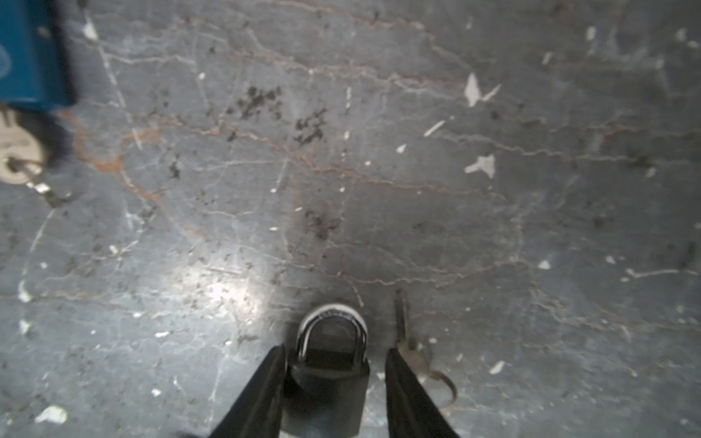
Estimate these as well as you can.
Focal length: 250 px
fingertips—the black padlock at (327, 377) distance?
roughly 11 mm

